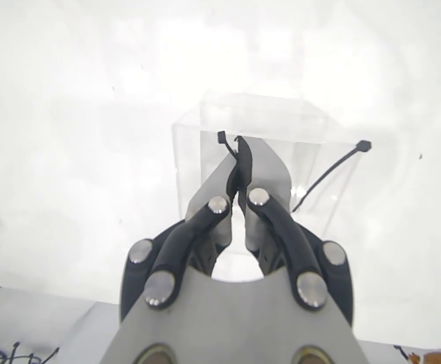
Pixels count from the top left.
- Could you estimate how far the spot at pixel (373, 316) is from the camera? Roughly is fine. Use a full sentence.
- The estimated depth of the spot at pixel (373, 316) from the camera is 26 cm.
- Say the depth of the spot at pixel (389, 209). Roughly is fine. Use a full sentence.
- The camera is separated from the spot at pixel (389, 209) by 15 cm.
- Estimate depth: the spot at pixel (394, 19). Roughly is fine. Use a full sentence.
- The distance from the camera to the spot at pixel (394, 19) is 8 cm.
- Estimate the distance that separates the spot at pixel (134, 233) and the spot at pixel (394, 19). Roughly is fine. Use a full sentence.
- The actual distance between the spot at pixel (134, 233) and the spot at pixel (394, 19) is close to 26 cm.
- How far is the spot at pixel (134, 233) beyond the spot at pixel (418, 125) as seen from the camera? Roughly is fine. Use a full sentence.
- From the camera, the spot at pixel (134, 233) is more distant than the spot at pixel (418, 125) by 11 cm.
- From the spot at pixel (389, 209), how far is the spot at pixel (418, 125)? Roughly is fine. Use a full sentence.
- The distance from the spot at pixel (389, 209) to the spot at pixel (418, 125) is 7 cm.
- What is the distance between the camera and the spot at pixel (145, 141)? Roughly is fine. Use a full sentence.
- From where the picture was taken, the spot at pixel (145, 141) is about 15 cm away.
